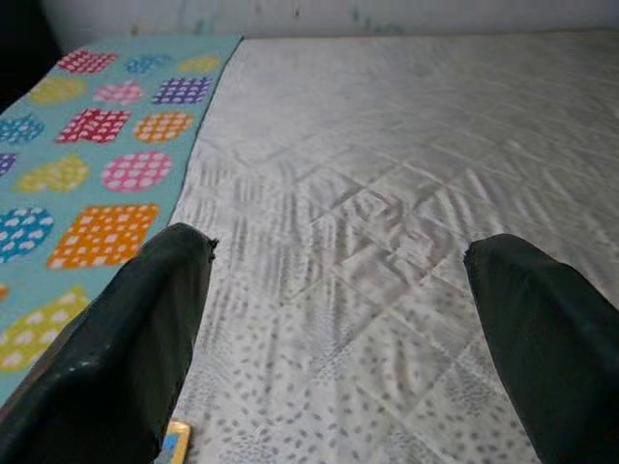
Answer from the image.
Could you figure out which of the point at <423, 83> and the point at <508, 381> is farther away?
=> the point at <423, 83>
Depth check: which is nearer the camera, the point at <58, 274> or the point at <320, 191>?
=> the point at <58, 274>
How far off is the point at <593, 182> from whoever took this picture? Use m.
=> roughly 0.655 m
Pick the farther one: the point at <489, 335> or the point at <73, 213>.
=> the point at <73, 213>
Give the 3D distance separating the point at <320, 191> and the point at <593, 182>. Use m.
=> roughly 0.453 m
I need the actual distance from the point at <423, 83> to the point at <73, 213>, not the on-screen one. Use m.
=> roughly 0.787 m
Quick check: how far is the point at <489, 335> from the point at <58, 274>? Use m.
=> roughly 0.590 m
